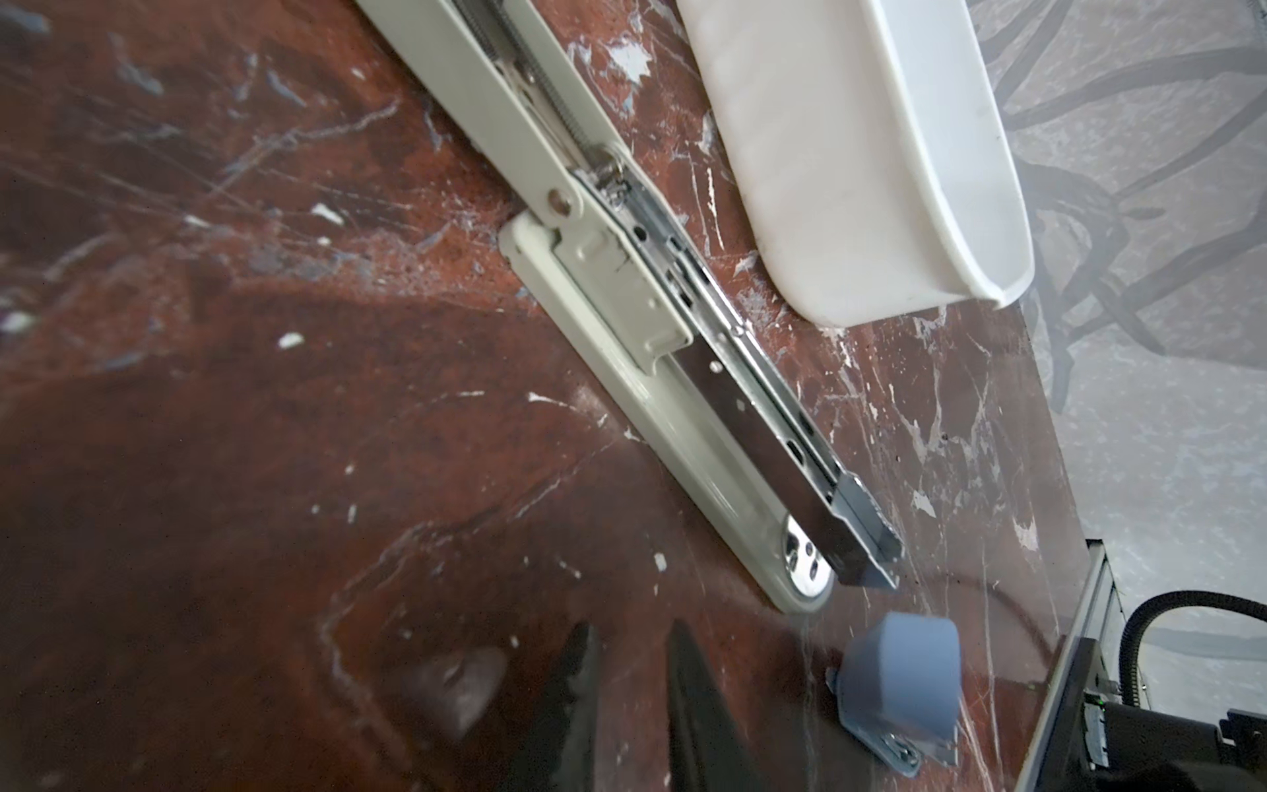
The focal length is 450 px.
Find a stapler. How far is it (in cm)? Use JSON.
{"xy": [685, 383], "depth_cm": 12.7}
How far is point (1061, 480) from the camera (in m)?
0.46
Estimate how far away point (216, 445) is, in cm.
7.3
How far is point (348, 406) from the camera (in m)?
0.09
